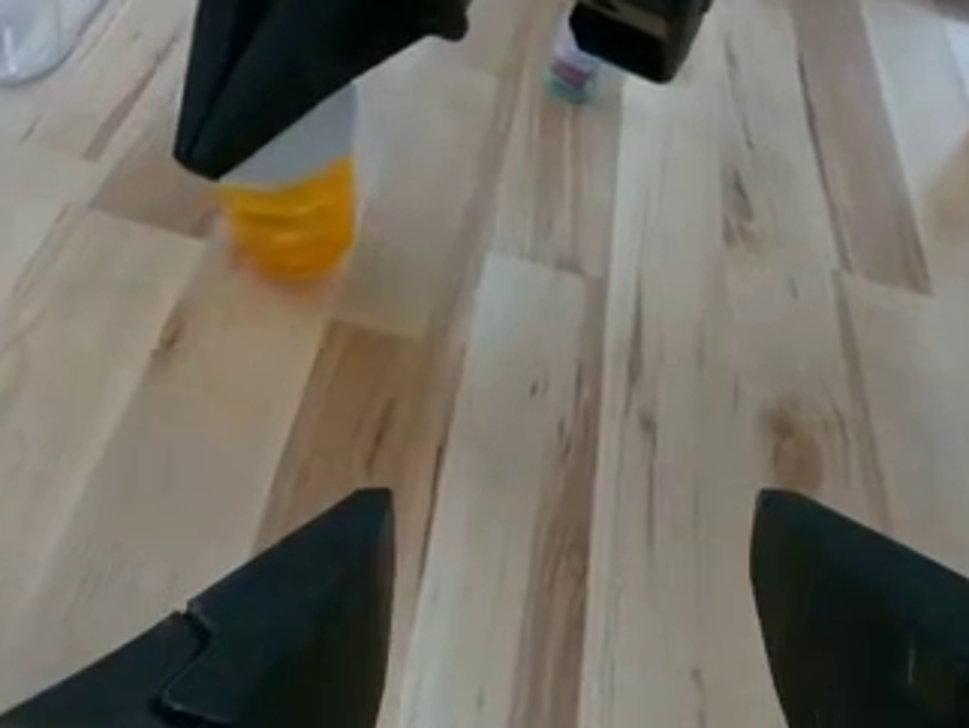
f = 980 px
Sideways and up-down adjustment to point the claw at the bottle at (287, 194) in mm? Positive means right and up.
-75, 6
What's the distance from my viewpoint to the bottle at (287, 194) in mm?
289
